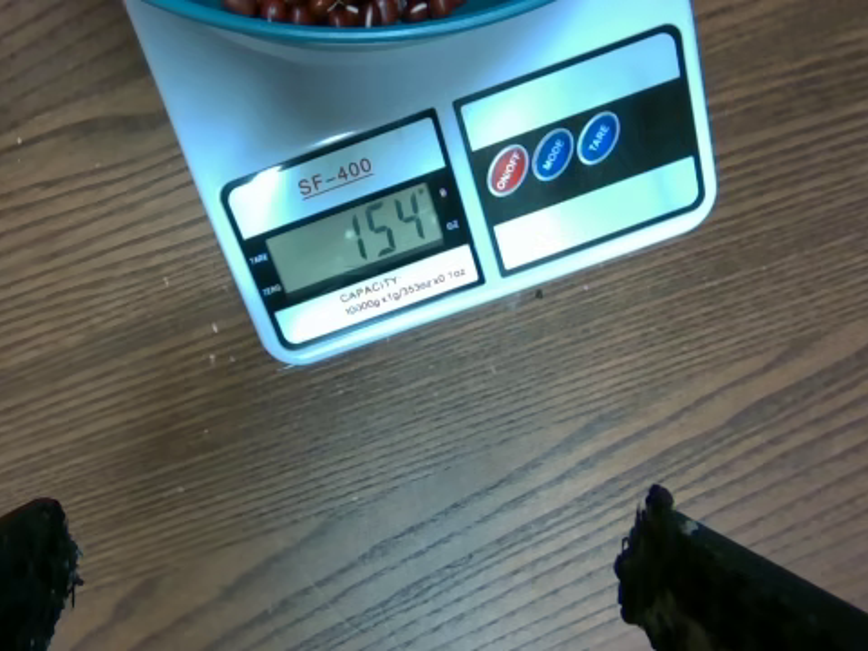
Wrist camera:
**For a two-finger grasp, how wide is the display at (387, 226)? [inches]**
Approx. 0.7 inches.

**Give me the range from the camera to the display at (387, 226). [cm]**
Approx. 18.1 centimeters.

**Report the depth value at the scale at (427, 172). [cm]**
Approx. 17.7 centimeters.

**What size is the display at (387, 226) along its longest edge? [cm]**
Approx. 5.2 centimeters.

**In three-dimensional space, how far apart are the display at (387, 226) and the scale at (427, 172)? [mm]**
Approx. 20 millimeters.

